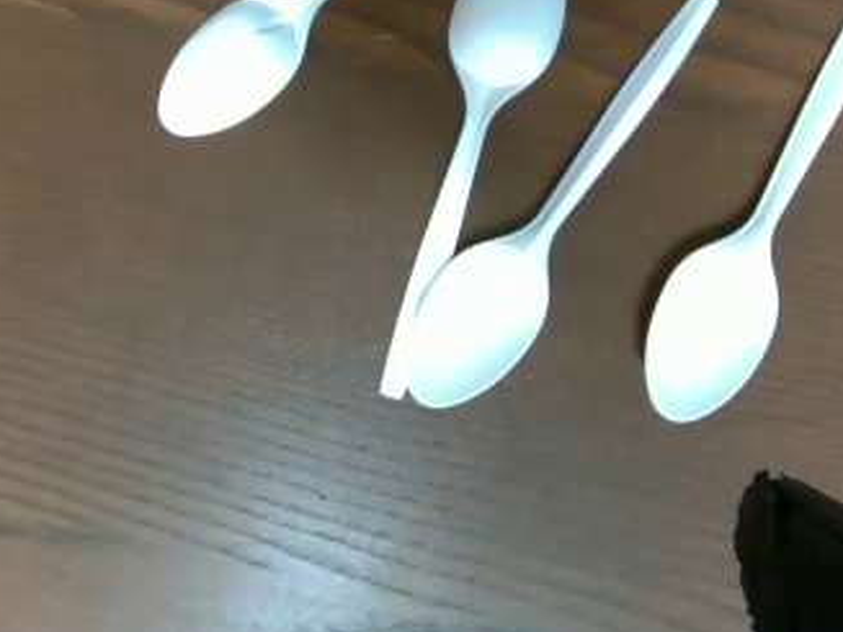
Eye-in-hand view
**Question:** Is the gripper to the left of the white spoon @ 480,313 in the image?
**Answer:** yes

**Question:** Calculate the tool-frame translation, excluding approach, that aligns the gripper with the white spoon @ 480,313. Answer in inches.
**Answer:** Shift 2 inches right and 3 inches down.

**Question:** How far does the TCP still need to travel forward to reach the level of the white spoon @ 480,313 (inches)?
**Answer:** I'd say 7 inches.

